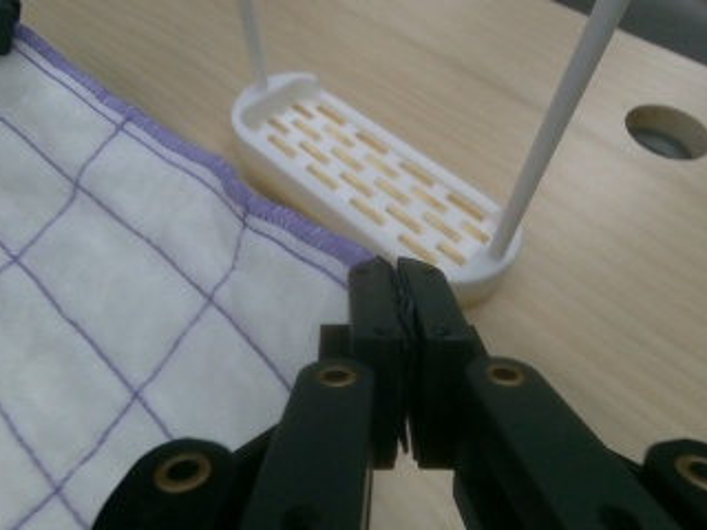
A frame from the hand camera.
Query: How much distance separates the camera from point column 76, row 124 (inches)? Number only.
Result: 8.5
Query: Range to the cloth @ column 76, row 310 (inches)? Number only.
Result: 8.1
Query: Checking: how far is point column 555, row 294 from my camera right now (inches)? Number only.
Result: 8.8
